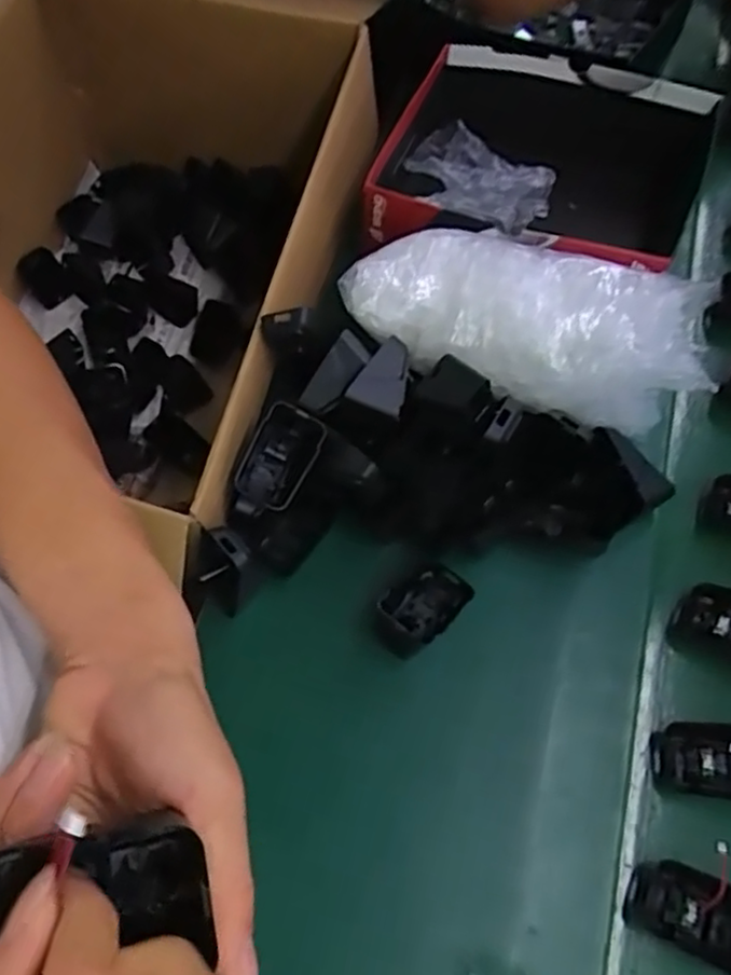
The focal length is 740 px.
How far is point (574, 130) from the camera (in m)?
0.600
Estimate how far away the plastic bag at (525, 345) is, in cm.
54.2
